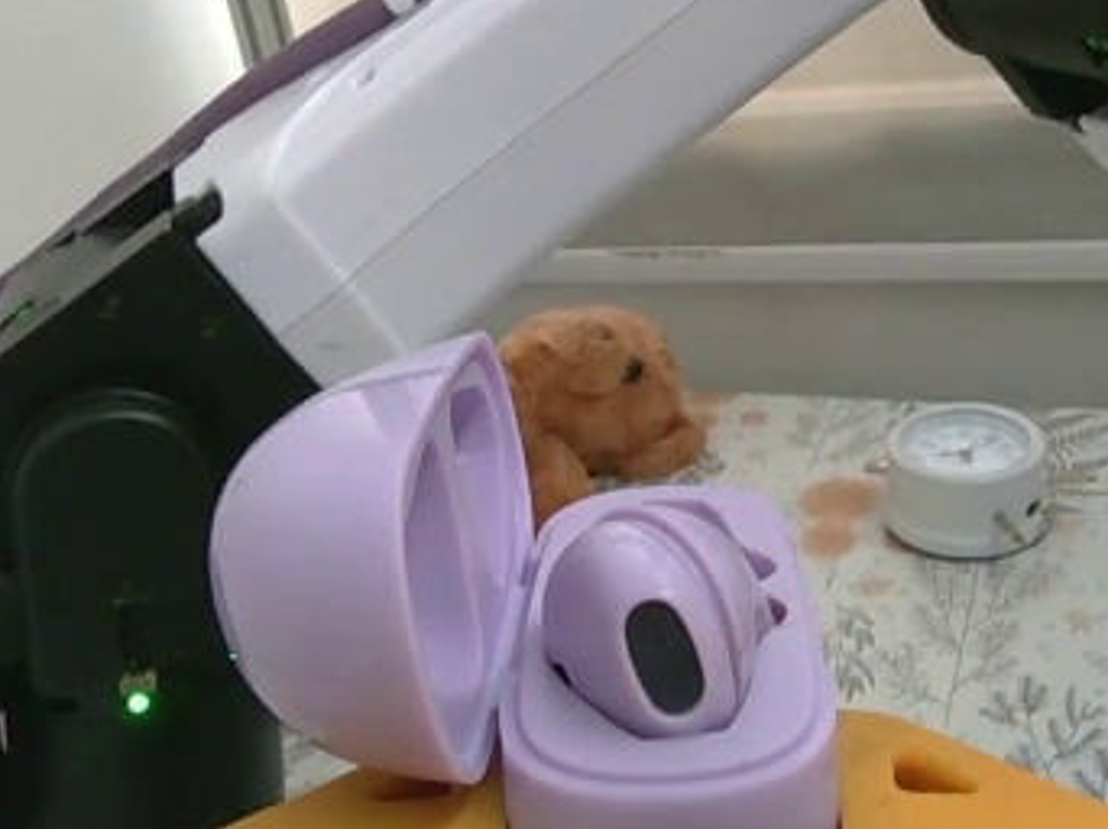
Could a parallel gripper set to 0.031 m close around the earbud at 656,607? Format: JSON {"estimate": true}
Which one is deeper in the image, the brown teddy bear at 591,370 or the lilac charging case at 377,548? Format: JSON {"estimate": "brown teddy bear"}
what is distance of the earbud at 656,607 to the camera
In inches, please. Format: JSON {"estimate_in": 2.8}
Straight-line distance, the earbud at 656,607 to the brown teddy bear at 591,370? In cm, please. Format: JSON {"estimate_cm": 67.5}
